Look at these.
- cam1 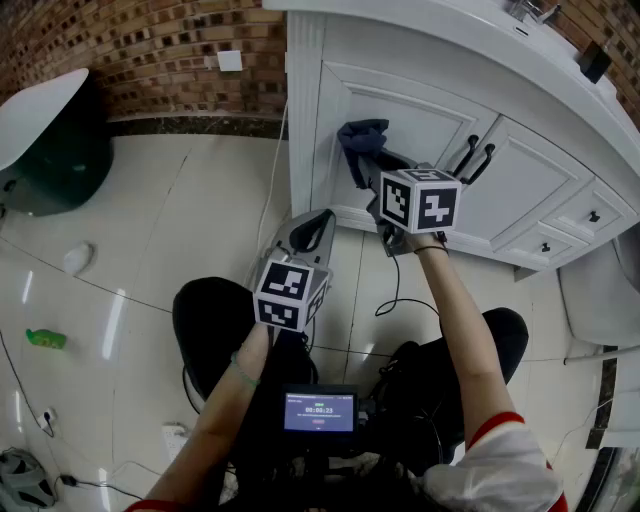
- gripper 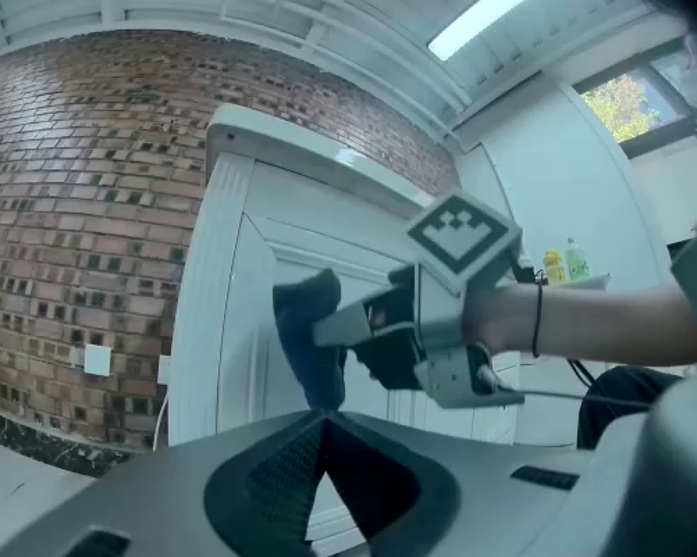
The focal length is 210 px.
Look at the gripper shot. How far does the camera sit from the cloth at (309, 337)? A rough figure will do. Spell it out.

Nineteen centimetres

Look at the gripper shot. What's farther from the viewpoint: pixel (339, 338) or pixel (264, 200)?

Pixel (264, 200)

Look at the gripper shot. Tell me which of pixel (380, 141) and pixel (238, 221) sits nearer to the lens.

Pixel (238, 221)

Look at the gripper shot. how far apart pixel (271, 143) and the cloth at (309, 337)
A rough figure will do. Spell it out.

Twenty-six centimetres

